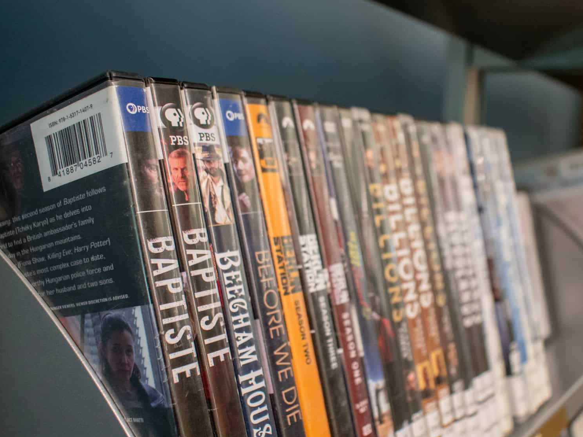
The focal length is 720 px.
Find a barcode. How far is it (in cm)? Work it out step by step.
Location: (76, 143)
Edge pixels: (48, 159), (103, 128)
Size in the image = √((103 - 48)² + (159 - 128)²) = 63 px
True size ≈ 2.1 cm
Depth = focal length × true size / size in the image = 720 × 2.1 / 63 = 24.0 cm
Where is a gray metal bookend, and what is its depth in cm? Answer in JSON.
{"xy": [580, 312], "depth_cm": 62.8}
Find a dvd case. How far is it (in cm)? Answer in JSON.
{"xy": [393, 292], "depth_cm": 34.6}
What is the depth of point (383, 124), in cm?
36.1
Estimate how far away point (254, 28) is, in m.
0.504
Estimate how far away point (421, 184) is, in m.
0.380
